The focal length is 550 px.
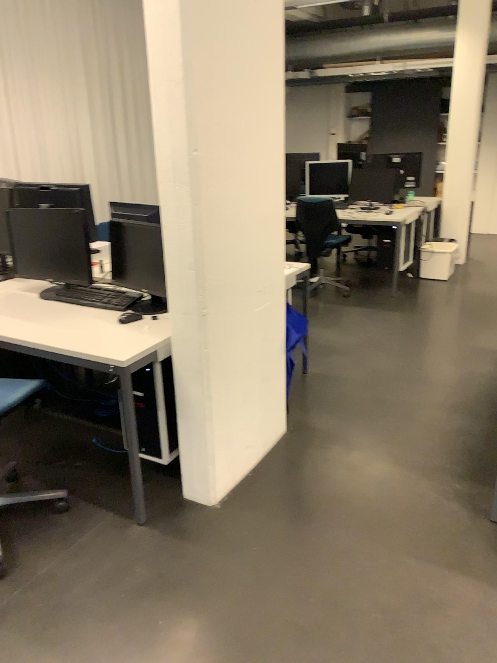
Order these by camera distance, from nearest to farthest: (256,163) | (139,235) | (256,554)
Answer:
(256,554) < (256,163) < (139,235)

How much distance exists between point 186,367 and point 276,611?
3.02 feet

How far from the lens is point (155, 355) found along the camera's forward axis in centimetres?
216

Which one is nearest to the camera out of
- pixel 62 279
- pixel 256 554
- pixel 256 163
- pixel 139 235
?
pixel 256 554

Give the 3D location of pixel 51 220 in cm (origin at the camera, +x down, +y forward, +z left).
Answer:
(-52, 274, 97)

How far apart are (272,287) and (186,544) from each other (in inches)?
44.8

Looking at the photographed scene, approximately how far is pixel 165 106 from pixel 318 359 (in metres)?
2.33

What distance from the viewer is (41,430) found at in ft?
9.78

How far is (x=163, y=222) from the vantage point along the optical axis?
6.53ft

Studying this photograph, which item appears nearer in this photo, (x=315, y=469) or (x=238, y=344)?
(x=238, y=344)

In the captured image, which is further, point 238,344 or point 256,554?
point 238,344

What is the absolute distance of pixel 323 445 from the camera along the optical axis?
278cm

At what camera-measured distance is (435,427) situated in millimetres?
2900

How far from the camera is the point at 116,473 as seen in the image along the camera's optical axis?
8.45ft

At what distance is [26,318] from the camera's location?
8.29 feet

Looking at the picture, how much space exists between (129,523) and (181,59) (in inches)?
68.9

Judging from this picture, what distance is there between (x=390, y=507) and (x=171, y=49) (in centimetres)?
193

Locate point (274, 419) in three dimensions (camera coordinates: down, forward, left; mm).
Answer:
(474, 2730, -134)

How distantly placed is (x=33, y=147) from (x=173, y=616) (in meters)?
4.19

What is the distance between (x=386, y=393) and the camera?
330 cm

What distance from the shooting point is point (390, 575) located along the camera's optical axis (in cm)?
195

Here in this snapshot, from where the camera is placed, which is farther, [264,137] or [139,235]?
[139,235]

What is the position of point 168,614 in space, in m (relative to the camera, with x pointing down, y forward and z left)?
(0.95, 1.80, 0.26)
